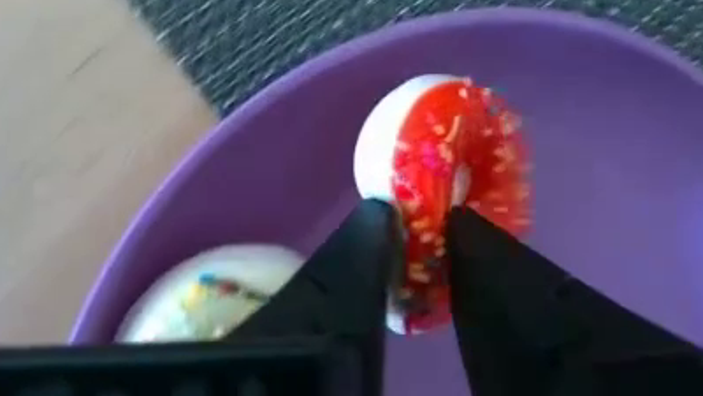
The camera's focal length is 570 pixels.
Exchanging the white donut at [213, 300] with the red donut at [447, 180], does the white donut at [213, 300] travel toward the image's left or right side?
right
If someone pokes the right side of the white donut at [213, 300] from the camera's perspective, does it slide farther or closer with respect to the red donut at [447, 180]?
farther
